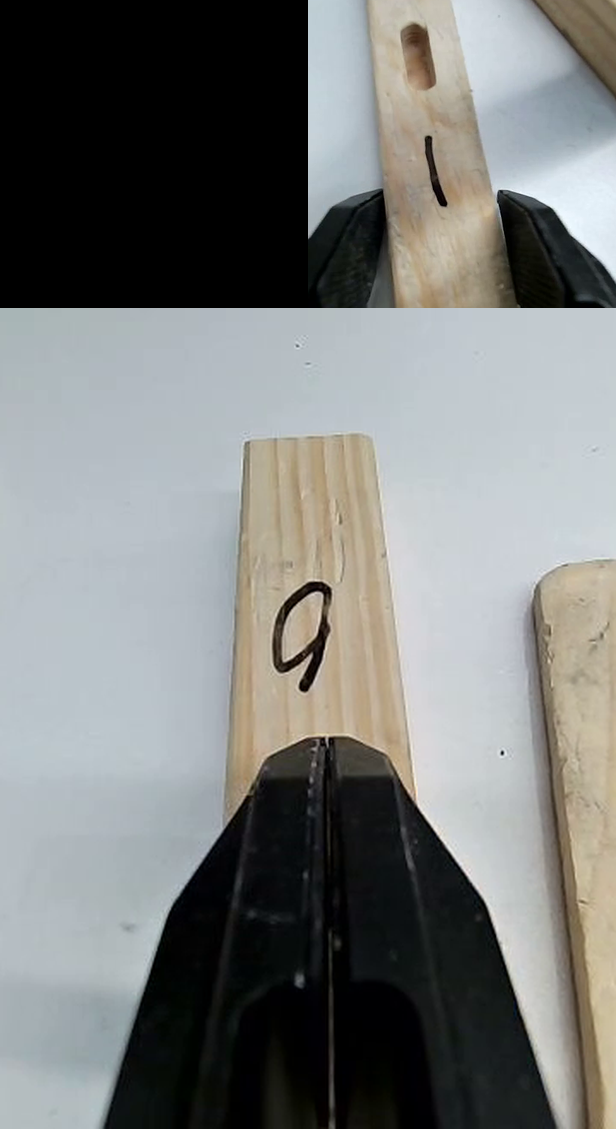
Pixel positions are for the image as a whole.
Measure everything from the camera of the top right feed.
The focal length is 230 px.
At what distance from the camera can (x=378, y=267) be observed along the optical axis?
0.081 m

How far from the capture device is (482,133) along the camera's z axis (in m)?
0.113

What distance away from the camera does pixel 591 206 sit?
4.21 inches

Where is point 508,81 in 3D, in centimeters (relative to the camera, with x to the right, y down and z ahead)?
(2.4, -3.7, 12.5)

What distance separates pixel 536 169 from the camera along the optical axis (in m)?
0.108

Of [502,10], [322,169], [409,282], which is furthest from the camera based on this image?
[502,10]

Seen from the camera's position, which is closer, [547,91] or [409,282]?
[409,282]

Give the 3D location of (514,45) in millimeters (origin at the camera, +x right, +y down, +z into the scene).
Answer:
(28, -59, 134)

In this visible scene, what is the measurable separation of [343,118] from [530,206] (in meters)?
0.092

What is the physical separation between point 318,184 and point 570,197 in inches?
4.43

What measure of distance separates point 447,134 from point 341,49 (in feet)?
0.259

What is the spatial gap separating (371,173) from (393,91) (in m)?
0.037

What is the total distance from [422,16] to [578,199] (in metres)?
0.109

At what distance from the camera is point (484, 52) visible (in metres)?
0.129

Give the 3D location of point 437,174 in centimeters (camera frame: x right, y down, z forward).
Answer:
(-0.9, 0.8, 8.5)

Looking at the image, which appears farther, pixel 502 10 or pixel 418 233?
pixel 502 10

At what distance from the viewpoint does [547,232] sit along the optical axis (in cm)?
6.5

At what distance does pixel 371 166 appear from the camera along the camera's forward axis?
0.331 ft

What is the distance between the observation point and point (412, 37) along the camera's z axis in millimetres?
110

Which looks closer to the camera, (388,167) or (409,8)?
(388,167)

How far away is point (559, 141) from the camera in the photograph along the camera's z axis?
0.115 metres

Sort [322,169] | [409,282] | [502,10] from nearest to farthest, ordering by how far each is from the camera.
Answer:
1. [409,282]
2. [322,169]
3. [502,10]
